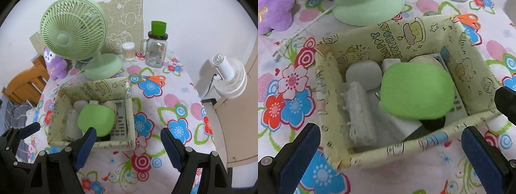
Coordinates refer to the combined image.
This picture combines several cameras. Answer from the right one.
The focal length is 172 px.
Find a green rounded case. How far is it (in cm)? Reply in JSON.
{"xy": [417, 93], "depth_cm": 20.5}
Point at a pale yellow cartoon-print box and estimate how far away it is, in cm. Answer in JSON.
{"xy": [416, 32], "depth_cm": 23.4}
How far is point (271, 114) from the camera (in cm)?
25.7
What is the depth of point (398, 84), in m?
0.210
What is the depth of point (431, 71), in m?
0.218
